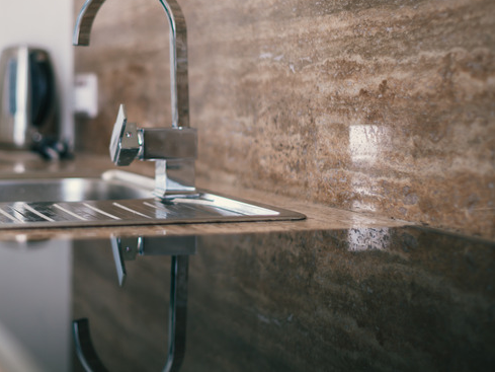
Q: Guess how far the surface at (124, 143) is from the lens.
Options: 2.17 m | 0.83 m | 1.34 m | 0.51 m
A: 1.34 m
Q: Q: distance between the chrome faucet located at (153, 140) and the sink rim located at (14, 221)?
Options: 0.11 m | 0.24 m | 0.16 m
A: 0.24 m
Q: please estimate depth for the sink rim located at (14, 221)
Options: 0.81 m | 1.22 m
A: 1.22 m
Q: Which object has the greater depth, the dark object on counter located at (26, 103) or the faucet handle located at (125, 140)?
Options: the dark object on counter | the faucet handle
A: the dark object on counter
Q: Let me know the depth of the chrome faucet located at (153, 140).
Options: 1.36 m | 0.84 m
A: 1.36 m
